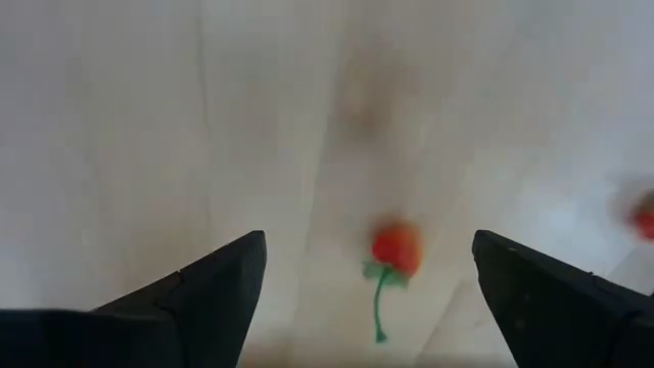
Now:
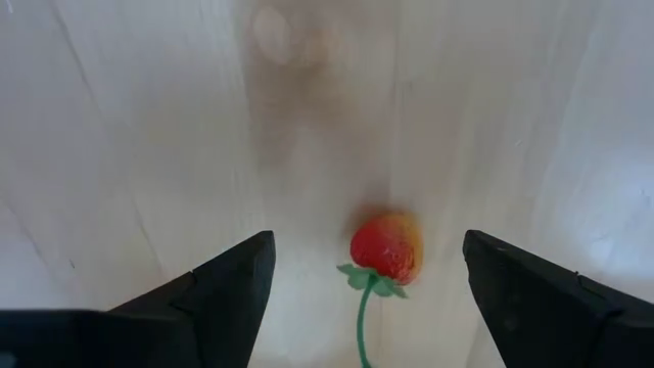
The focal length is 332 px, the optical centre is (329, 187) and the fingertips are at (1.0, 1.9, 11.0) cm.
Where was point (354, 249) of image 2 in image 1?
[374, 249]
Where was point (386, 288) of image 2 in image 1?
[395, 281]
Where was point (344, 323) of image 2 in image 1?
[353, 305]
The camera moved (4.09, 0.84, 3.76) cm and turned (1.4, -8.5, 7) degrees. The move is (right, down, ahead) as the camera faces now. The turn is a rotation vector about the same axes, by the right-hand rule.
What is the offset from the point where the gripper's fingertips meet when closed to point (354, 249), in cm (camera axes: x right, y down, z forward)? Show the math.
Match in image 1: (374, 249)
Lens distortion: small
Without the rotation = (374, 249) rotated by (-1.4, 8.5, -7) degrees = (434, 250)
Disparity in x = 434 - 354 = 80 px
Pixels from centre = 434 - 329 = 105 px
Depth = (focal length * move right - pixels from centre * move ahead) / disparity = (332 * 4.09 - 105 * 3.76) / 80 = (1357.88 - 394.8) / 80 = 963.08 / 80 = 12.0 cm
Right of the camera = (x - centre x) * depth / focal length = (354 - 329) * 12.0 / 332 = 0.9 cm
Down from the camera = (y - centre y) * depth / focal length = (249 - 187) * 12.0 / 332 = 2.2 cm
From the fingertips = (right, down, depth) - fingertips = (0.9, 2.2, 12.0) - (1.0, 1.9, 11.0) = (-0.1, 0.3, 1.0) cm
Between the fingers? maybe
